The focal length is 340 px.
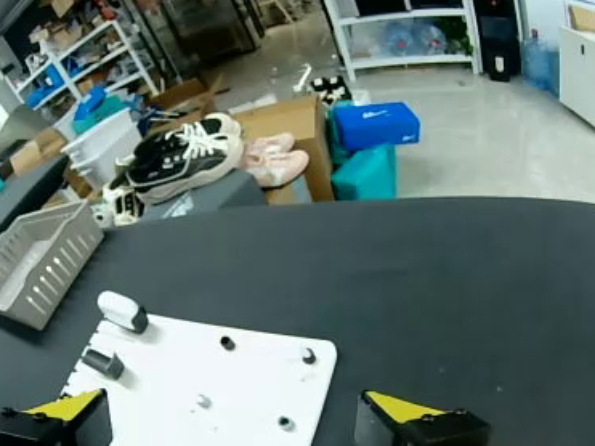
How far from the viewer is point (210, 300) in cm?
36.0

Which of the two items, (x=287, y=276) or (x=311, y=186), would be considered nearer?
(x=287, y=276)

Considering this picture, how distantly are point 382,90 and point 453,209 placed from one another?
8.076ft

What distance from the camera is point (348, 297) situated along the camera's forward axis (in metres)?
0.317

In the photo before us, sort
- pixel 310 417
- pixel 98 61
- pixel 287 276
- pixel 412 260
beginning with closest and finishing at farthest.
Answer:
1. pixel 310 417
2. pixel 412 260
3. pixel 287 276
4. pixel 98 61

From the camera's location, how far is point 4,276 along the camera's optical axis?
56.4 centimetres

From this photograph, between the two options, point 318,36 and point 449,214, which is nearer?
point 449,214

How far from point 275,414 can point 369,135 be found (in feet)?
3.949

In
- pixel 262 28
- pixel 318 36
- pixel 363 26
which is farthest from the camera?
pixel 262 28

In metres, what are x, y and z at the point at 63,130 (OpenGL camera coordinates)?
(-1.865, 0.845, -2.238)

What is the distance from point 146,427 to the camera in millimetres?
246

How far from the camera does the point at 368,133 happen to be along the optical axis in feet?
4.224

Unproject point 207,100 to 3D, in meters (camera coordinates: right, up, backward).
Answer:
(-0.699, 1.036, -2.610)

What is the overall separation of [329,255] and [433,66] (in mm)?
3054

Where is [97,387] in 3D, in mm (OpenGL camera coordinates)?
(-217, -179, -292)

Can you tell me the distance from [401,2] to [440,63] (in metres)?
0.751

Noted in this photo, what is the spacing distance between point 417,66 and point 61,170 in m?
2.938

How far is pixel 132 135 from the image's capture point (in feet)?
5.846

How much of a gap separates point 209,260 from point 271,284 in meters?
0.103

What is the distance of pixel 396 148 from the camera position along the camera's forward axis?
1.859 metres

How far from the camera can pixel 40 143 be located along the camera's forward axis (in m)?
1.812

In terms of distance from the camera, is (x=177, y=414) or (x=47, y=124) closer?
(x=177, y=414)

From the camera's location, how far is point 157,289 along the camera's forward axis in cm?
39.9
